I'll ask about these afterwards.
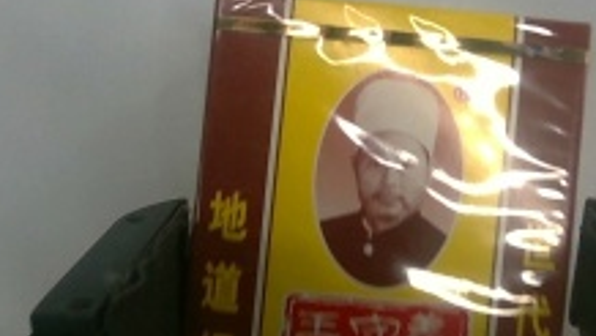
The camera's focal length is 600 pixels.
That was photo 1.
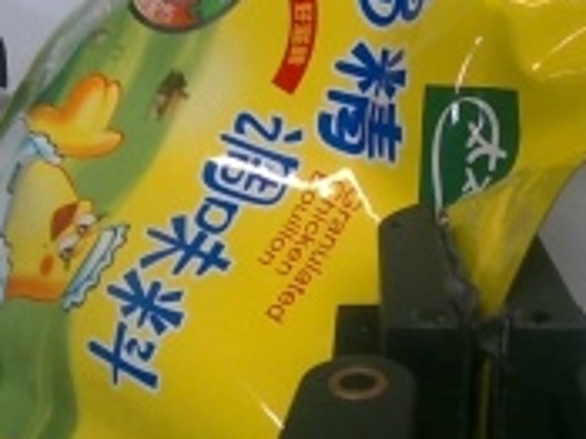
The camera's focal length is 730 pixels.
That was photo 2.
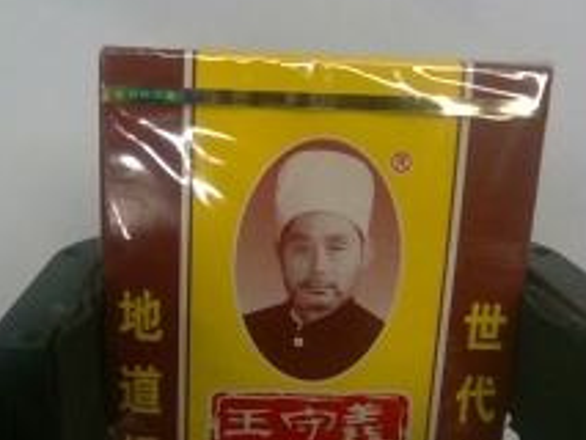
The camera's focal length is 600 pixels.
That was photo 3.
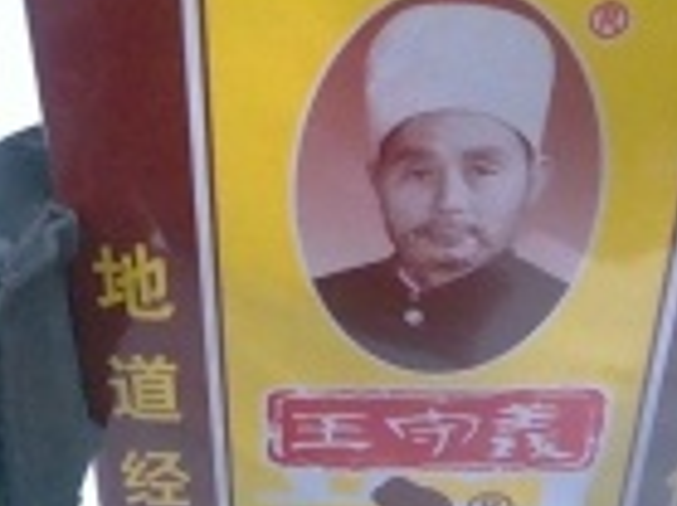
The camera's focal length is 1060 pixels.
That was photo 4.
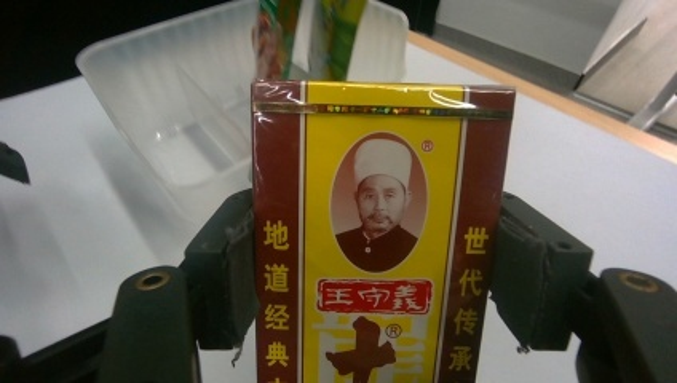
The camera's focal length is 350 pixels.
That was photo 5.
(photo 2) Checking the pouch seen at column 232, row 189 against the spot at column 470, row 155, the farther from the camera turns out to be the pouch seen at column 232, row 189.
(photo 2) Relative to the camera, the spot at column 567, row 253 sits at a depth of 14.9 centimetres.
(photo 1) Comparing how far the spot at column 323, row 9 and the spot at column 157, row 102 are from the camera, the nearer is the spot at column 323, row 9.
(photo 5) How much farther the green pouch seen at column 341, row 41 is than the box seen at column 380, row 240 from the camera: 16.7 centimetres.
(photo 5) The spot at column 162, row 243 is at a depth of 25.2 centimetres.
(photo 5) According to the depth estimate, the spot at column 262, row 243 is 8.2 centimetres from the camera.
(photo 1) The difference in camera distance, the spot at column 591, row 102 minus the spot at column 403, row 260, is 3.6 centimetres.
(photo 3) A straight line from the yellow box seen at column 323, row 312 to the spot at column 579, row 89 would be 13.2 centimetres long.
